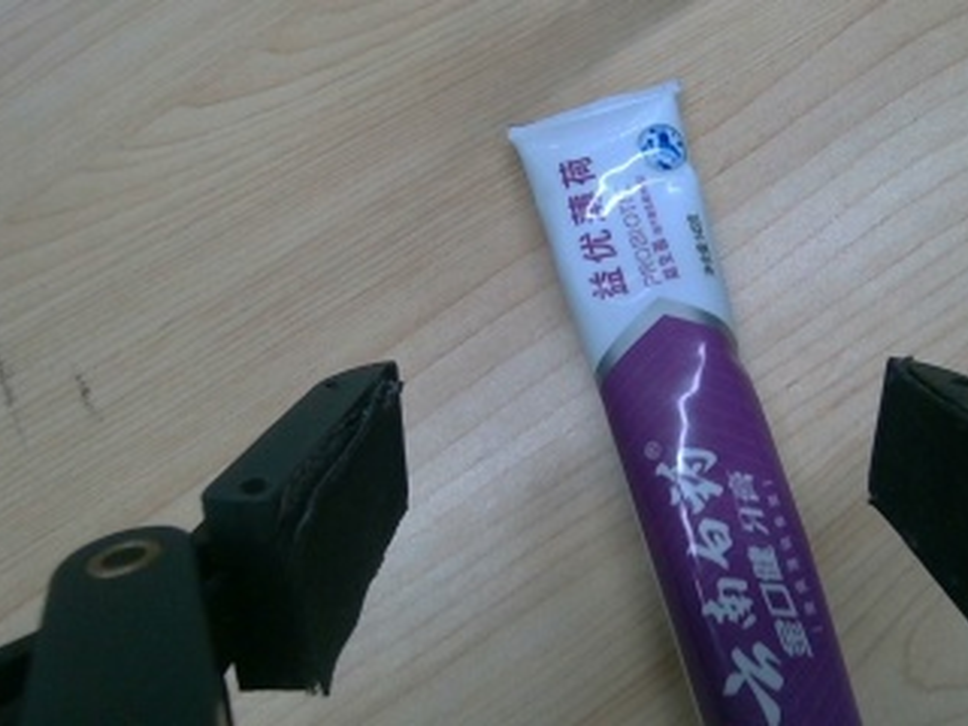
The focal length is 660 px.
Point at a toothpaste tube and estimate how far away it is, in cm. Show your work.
Pixel: (606, 152)
Opposite edges: (618, 443), (757, 402)
Size in pixels = √((757 − 618)² + (443 − 402)²) = 145 px
Actual size ≈ 3.2 cm
Distance from the camera = focal length × actual size / size in pixels = 660 × 3.2 / 145 = 14.6 cm
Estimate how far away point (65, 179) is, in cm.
19.6
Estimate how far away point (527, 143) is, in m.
0.17
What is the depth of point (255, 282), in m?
0.18
